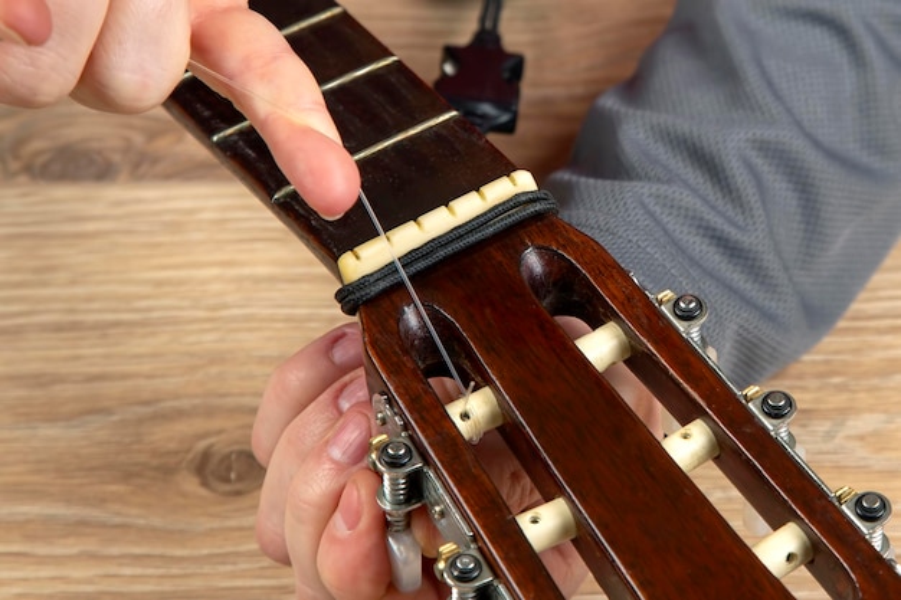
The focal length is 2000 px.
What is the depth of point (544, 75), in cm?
67.0
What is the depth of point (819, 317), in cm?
57.9
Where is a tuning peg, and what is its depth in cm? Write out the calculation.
Pixel: (399, 505)
Opposite edges: (392, 438), (409, 590)
Span in pixels = sqrt((409 - 392)^2 + (590 - 438)^2) = 153 px
Real span ≈ 3.4 cm
Distance = focal length * real span / span in pixels = 2000 * 3.4 / 153 = 44.4 cm
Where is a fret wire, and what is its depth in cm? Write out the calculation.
Pixel: (323, 88)
Opposite edges: (210, 140), (396, 56)
Span in pixels = sqrt((396 - 210)^2 + (140 - 56)^2) = 204 px
Real span ≈ 5.4 cm
Distance = focal length * real span / span in pixels = 2000 * 5.4 / 204 = 52.9 cm
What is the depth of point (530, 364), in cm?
44.1
